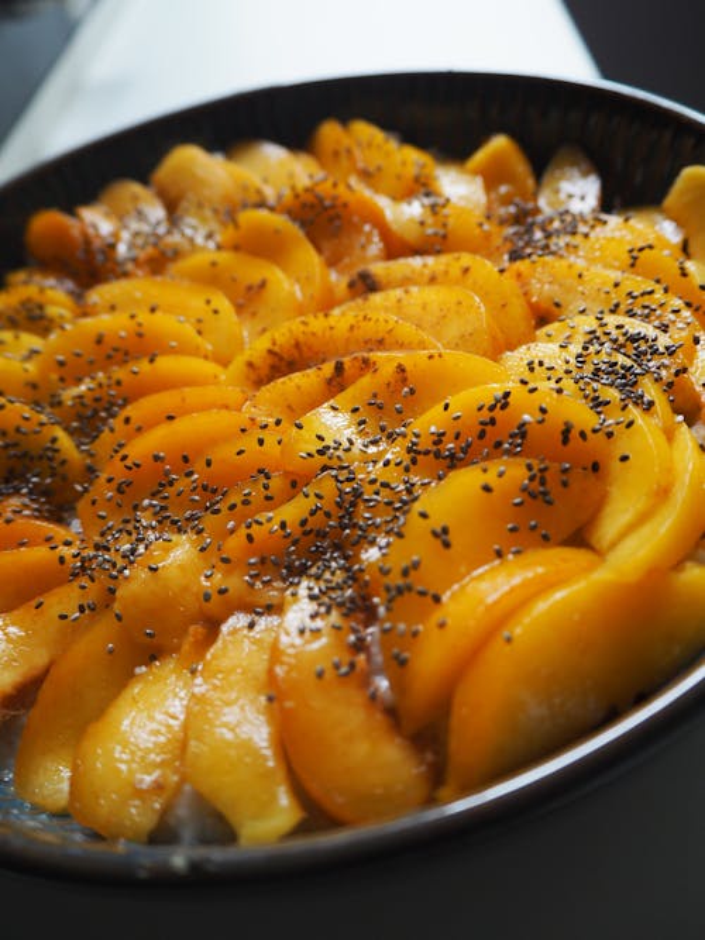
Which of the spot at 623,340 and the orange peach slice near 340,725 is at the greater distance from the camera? spot at 623,340
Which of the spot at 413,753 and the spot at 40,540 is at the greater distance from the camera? spot at 40,540
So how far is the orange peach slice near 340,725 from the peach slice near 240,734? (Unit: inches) 0.9
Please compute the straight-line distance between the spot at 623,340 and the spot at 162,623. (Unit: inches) 5.4
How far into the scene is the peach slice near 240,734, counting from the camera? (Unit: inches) 12.3
